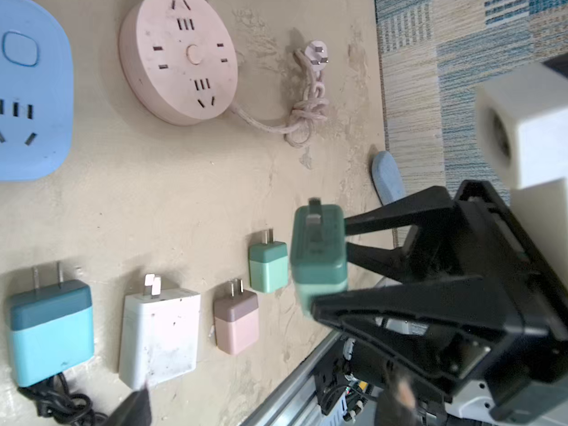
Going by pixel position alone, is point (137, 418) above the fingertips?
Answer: no
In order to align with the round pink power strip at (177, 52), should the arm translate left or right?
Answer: left
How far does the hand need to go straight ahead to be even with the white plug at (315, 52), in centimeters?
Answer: 38.0
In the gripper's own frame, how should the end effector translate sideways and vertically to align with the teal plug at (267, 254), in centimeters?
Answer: right: 0.1, then down: 11.1
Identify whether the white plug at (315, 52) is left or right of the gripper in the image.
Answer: right
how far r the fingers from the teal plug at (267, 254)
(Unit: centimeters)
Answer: 22.6
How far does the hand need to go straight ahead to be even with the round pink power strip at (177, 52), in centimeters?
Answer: 19.8
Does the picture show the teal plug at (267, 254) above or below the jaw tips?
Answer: above
